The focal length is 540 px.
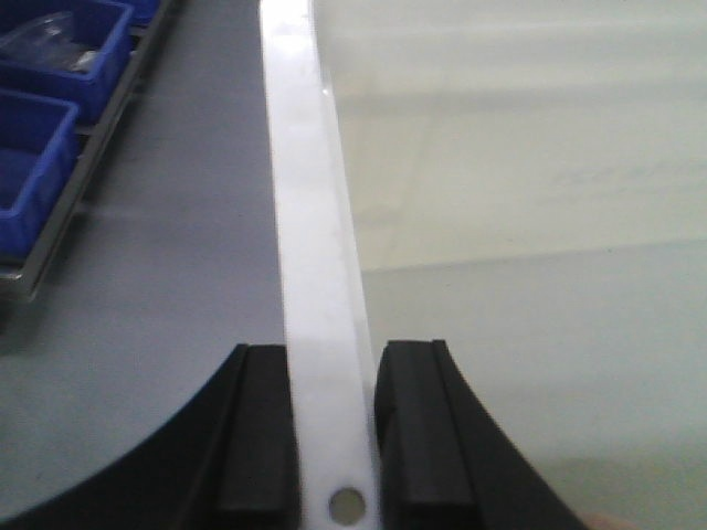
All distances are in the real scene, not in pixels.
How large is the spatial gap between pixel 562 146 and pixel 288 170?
0.660 feet

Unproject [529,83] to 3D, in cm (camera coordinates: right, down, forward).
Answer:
(8.6, -7.2, 25.0)

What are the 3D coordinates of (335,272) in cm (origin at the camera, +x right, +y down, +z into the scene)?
(-0.1, 0.6, 11.1)

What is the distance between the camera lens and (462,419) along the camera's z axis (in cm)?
8.6

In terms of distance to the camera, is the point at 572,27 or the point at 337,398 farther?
the point at 572,27

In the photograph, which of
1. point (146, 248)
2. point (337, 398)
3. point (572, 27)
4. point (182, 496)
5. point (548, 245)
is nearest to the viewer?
point (182, 496)

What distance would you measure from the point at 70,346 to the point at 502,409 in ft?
3.483

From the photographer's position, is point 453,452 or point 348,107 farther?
point 348,107

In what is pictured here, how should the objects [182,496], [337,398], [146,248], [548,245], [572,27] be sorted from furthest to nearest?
[146,248]
[548,245]
[572,27]
[337,398]
[182,496]

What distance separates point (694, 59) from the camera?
0.259m

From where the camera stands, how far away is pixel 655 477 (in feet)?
1.032

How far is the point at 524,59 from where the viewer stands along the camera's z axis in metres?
0.243

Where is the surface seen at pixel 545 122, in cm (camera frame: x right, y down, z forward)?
(9.8, -5.7, 26.3)

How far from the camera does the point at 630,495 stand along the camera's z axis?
306mm

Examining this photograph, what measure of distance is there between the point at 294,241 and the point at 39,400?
119.4 cm

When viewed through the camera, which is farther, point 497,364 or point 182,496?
point 497,364

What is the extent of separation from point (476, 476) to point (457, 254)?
262 mm

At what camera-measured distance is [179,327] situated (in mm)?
1107

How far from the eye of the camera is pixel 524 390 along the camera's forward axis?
317mm

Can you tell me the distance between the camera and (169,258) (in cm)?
114.9

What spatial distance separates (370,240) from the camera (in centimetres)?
30.5

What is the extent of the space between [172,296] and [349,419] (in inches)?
42.37

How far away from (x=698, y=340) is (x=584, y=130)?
19.3 cm
